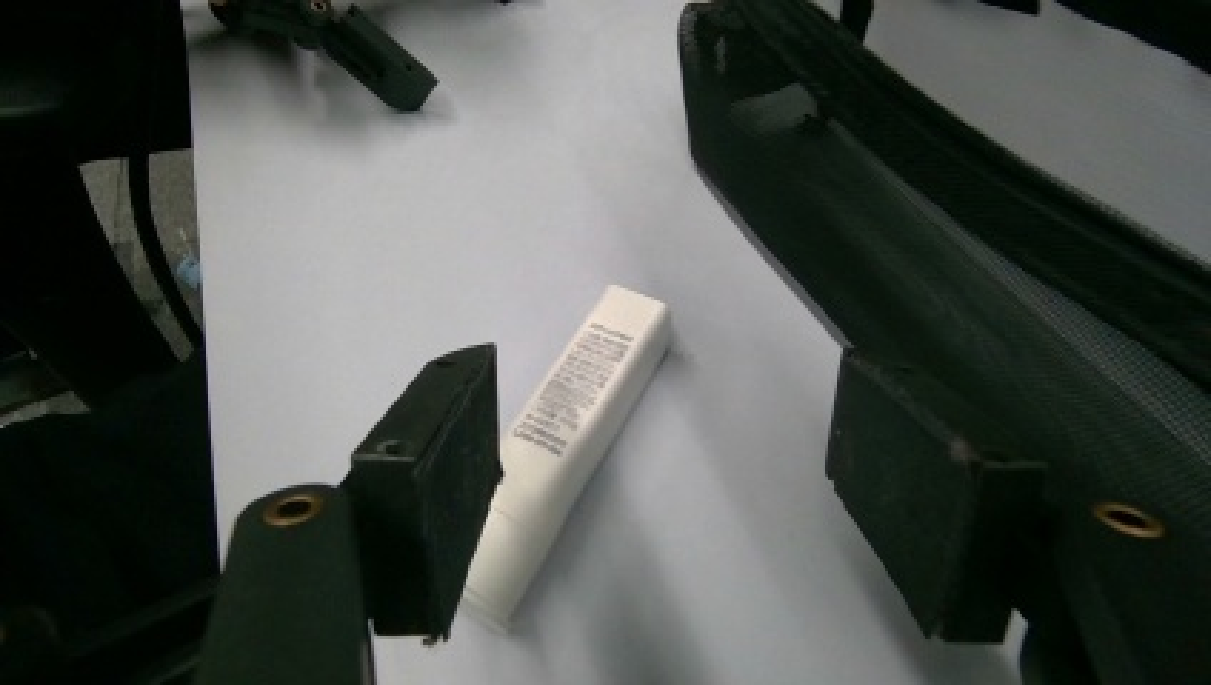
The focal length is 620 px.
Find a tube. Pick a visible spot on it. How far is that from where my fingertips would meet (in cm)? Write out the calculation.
Where the fingertips would meet: at (653, 389), depth ≈ 11.2 cm
Tube: at (578, 429), depth ≈ 14.5 cm
Forward = object depth - fingertip depth = 14.5 - 11.2 = 3.3 cm
Right of the fingertips ≈ -1.5 cm
Down from the fingertips ≈ 1.2 cm
Straight-line distance = sqrt(forward^2 + right^2 + down^2) = sqrt(3.3^2 + (-1.5)^2 + 1.2^2) = 3.8 cm
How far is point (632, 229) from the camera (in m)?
0.21
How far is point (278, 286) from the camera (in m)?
0.21
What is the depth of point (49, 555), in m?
0.23
